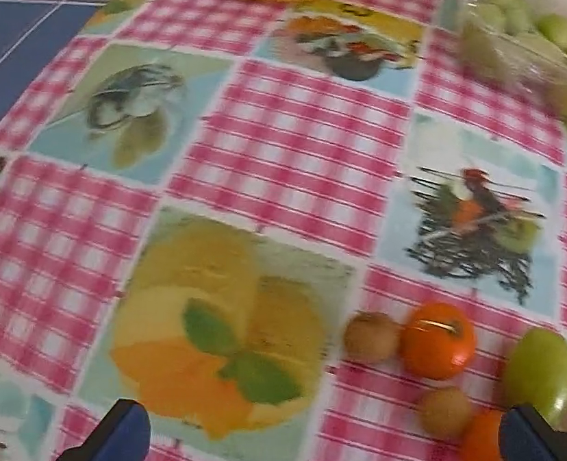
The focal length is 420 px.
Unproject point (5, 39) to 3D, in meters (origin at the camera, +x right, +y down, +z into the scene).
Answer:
(-0.283, -0.200, 0.326)

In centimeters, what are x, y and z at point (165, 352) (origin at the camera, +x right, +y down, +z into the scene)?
(-5.9, 5.9, 19.6)

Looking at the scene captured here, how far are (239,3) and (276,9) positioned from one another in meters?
0.04

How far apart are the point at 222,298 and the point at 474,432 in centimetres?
13.8

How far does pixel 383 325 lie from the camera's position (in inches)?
7.21

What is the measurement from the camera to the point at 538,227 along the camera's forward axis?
235 millimetres

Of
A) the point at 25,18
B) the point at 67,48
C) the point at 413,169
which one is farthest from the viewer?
the point at 25,18

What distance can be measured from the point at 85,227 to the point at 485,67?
29.9cm

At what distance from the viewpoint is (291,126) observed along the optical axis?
263mm

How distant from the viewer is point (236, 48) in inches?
11.67

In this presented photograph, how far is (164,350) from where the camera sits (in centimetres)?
19.7

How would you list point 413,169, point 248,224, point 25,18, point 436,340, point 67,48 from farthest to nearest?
point 25,18 → point 67,48 → point 413,169 → point 248,224 → point 436,340

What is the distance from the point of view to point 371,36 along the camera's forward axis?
31.6cm

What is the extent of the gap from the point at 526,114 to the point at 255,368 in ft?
0.89

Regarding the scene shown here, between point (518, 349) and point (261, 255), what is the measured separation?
0.461 feet

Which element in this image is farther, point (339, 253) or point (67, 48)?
point (67, 48)

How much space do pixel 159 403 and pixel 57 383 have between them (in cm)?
5.8

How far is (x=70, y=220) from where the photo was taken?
0.23 meters

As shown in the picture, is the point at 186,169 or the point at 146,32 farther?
the point at 146,32

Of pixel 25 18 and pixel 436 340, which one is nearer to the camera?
pixel 436 340

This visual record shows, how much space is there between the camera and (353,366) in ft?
0.64

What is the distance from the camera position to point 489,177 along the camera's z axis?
251mm

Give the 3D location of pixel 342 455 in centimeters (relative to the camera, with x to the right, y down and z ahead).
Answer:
(2.6, 10.4, 17.4)
